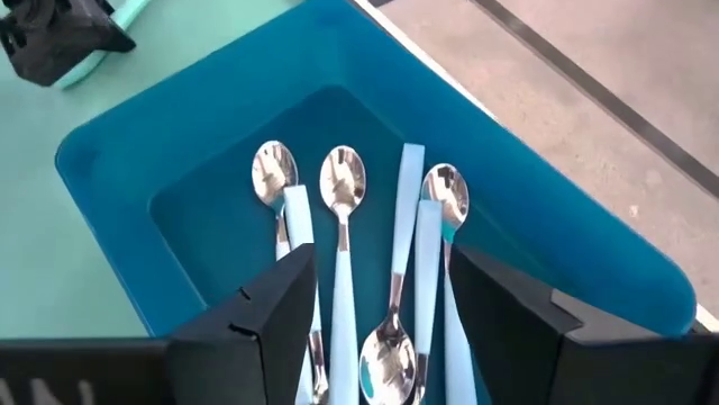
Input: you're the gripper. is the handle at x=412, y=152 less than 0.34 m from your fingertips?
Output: yes
